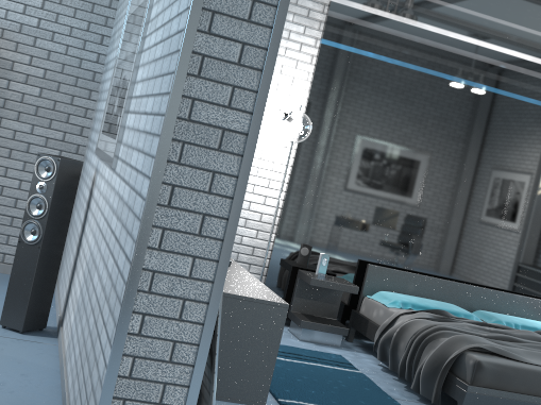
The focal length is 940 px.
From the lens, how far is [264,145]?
7759mm

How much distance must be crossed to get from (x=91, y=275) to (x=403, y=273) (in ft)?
12.7

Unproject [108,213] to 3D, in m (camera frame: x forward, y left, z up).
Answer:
(4.33, 0.72, -0.05)

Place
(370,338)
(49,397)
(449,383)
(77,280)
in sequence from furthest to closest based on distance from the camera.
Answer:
(370,338) > (449,383) > (77,280) > (49,397)

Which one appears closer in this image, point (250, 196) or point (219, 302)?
point (219, 302)

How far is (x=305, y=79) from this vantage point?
778 centimetres

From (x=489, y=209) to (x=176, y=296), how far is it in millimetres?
5466

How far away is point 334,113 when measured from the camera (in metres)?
7.71

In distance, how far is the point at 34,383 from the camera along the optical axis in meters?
4.65

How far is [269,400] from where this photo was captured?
208 inches

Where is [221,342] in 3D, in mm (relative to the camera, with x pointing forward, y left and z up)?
(4292, 219, -635)

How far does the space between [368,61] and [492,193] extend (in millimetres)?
1615

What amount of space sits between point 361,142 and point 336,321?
1.49 meters

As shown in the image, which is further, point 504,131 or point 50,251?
point 504,131

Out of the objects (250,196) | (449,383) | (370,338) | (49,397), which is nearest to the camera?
(49,397)

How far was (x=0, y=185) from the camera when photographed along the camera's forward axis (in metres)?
7.33

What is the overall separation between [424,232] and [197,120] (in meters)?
5.17

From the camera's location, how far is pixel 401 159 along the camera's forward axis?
7884 millimetres

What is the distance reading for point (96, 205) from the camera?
203 inches

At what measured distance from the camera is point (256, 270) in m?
7.85

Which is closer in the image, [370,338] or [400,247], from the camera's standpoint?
[370,338]

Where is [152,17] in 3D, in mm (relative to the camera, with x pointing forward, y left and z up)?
(4334, 529, 836)

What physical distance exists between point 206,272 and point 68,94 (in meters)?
4.56
